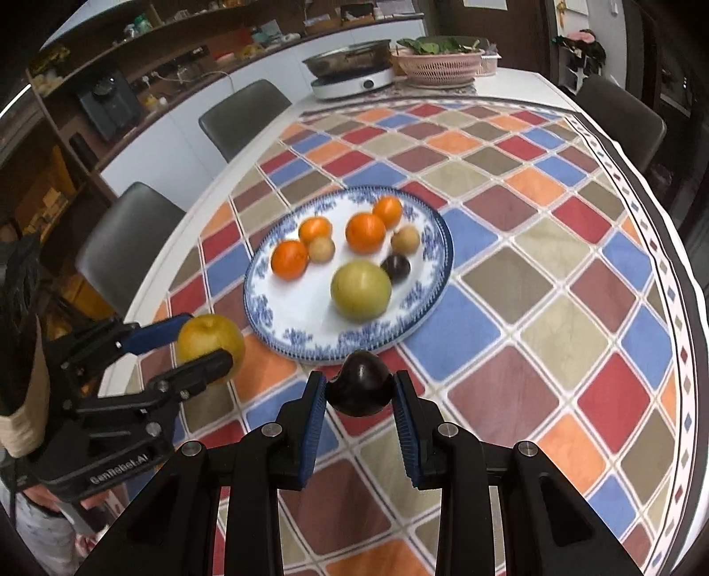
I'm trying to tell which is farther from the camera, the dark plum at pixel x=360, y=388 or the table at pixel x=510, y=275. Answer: Farther: the table
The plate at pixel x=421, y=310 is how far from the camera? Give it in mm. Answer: 210 millimetres or so.
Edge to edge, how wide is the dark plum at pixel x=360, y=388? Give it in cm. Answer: I'd estimate 2.4 centimetres.
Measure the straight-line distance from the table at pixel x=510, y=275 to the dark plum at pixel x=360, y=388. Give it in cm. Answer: I get 18.9 centimetres.
